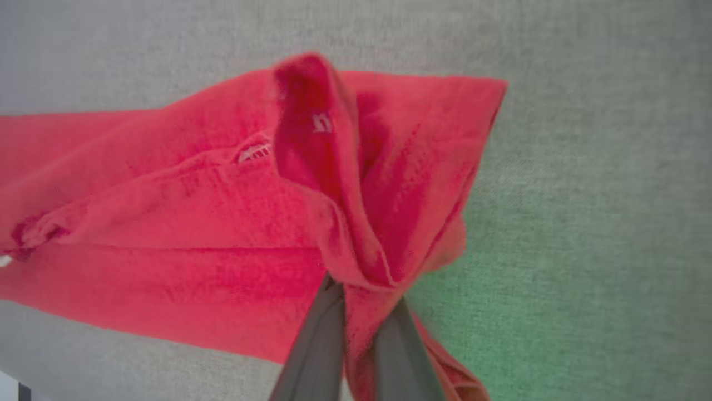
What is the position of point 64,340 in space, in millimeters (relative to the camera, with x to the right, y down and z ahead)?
(-204, 98, 183)

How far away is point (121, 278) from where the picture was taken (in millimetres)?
163

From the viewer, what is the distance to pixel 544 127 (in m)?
0.109

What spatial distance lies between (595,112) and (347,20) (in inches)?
4.57

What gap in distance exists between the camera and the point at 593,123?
10.4 cm

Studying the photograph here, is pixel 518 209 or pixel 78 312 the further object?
pixel 78 312

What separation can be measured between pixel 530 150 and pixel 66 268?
27.6 centimetres

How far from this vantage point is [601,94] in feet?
0.343

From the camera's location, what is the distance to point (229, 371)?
0.142m

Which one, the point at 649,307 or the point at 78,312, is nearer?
the point at 649,307

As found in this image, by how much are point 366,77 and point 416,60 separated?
2.4cm

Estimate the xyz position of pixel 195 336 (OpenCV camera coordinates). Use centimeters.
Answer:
(-8.7, 7.4, 14.8)

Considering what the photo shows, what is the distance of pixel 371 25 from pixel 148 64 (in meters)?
0.142

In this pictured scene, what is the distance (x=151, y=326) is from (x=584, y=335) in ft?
0.699

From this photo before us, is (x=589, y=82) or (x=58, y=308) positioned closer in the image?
(x=589, y=82)

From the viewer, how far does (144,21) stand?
17.5 centimetres

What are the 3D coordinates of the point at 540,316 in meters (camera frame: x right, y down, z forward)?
(0.072, 0.044, 0.104)

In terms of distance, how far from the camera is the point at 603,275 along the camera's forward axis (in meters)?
0.099

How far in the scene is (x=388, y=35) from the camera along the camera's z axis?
0.421ft

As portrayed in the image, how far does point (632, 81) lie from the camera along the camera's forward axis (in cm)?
10.2

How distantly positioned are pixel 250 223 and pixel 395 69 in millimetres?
100
